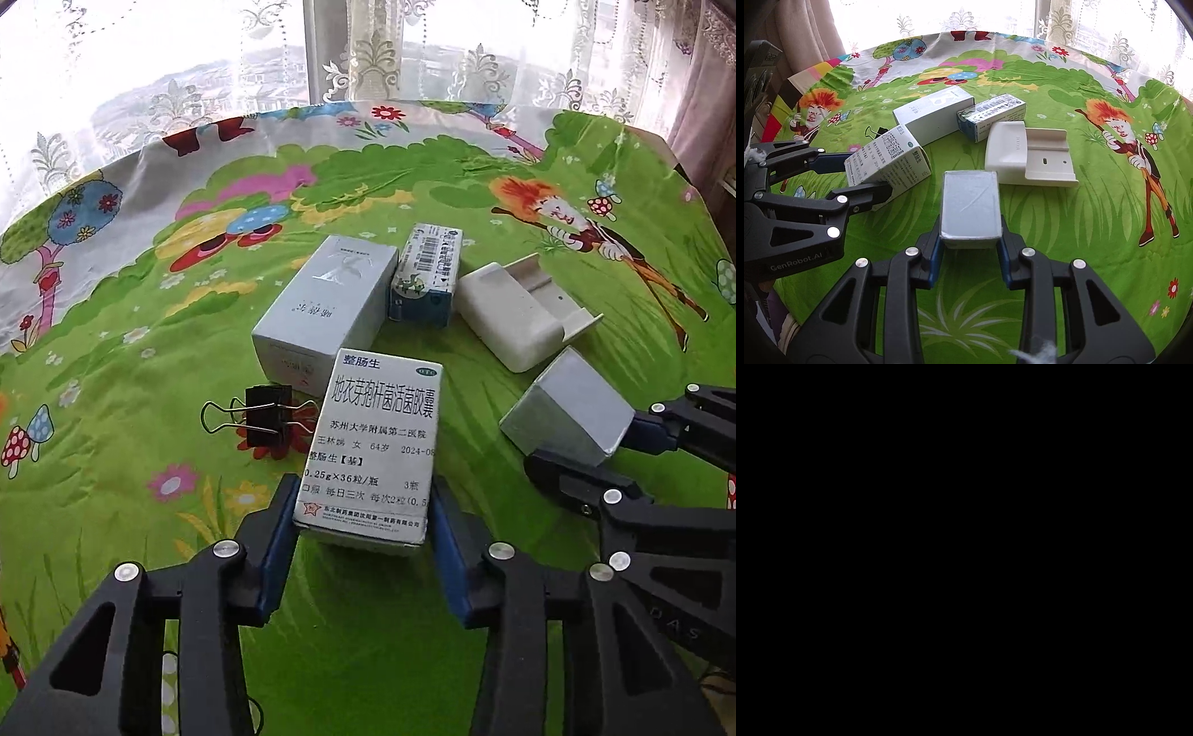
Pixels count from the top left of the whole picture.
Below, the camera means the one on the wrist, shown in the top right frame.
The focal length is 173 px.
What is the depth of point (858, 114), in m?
0.240
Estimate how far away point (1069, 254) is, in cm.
10.9
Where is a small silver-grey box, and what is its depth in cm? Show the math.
Pixel: (970, 206)
Endpoints: (941, 209), (1000, 208)
Span in the image = √((1000 - 941)² + (209 - 208)²) = 59 px
Actual span ≈ 3.3 cm
Depth = focal length · actual span / span in the image = 173 · 3.3 / 59 = 9.7 cm
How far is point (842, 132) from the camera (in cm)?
21.8
